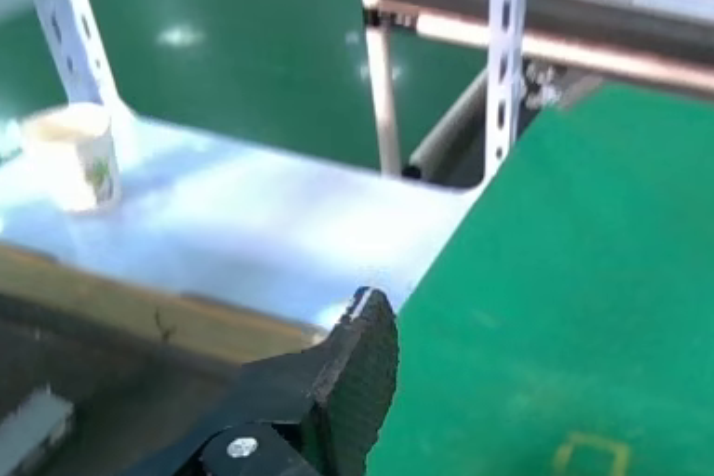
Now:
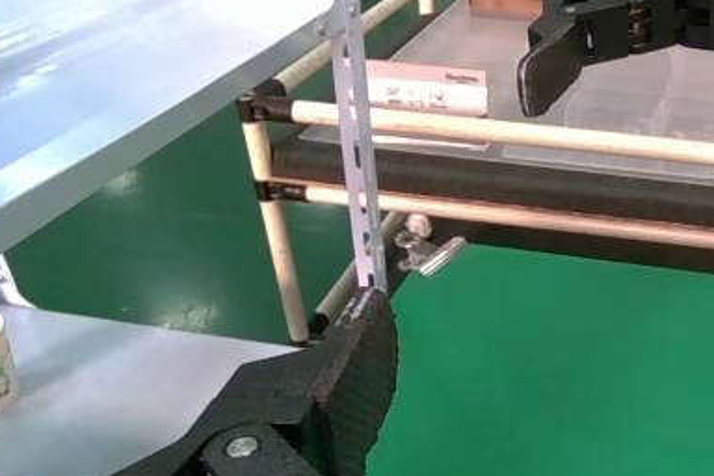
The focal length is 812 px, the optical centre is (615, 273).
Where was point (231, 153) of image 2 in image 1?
[310, 7]
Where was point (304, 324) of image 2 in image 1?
[397, 170]
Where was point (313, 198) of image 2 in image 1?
[423, 29]
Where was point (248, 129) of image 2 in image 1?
out of view
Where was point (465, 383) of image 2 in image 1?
[615, 224]
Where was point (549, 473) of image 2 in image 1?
out of view
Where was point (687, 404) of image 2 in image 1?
out of view
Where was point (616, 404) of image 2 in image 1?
out of view
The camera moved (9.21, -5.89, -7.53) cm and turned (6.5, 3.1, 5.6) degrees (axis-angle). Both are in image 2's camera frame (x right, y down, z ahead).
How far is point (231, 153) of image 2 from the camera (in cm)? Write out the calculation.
Match in image 1: (310, 7)
Lens distortion: small
With the camera's turn undone = (310, 7) rotated by (-6.5, -3.1, -5.6) degrees = (248, 133)
Shift in y = 133 - 153 = -20 px
Pixels from centre = 133 - 273 = -140 px
Depth = (focal length × move down - pixels from centre × move ahead) / shift = (812 × (-5.89) - (-140) × (-7.53)) / (-20) = (-4782.68 - 1054.2) / (-20) = -5836.88 / (-20) = 291.8 cm
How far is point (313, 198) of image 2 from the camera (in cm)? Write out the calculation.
Match in image 1: (423, 29)
Lens distortion: small
With the camera's turn undone = (423, 29) rotated by (-6.5, -3.1, -5.6) degrees = (363, 145)
Shift in y = 145 - 198 = -53 px
Pixels from centre = 145 - 273 = -128 px
Depth = (focal length × move down - pixels from centre × move ahead) / shift = (812 × (-5.89) - (-128) × (-7.53)) / (-53) = (-4782.68 - 963.84) / (-53) = -5746.52 / (-53) = 108.4 cm
